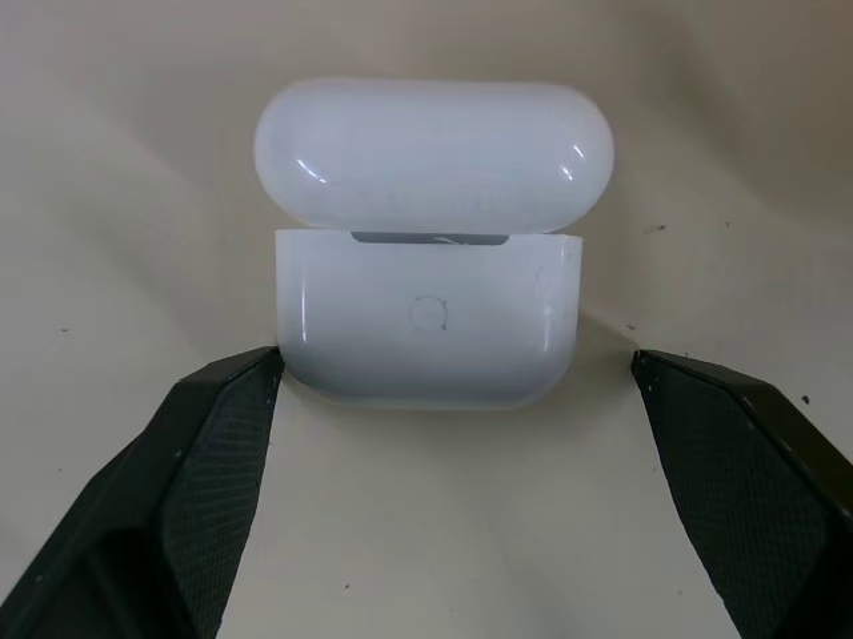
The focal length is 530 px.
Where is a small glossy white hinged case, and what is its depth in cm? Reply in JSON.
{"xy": [433, 296], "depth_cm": 8.3}
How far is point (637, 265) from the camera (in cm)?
9.7
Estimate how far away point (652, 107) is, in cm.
9.2
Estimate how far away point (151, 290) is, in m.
0.10
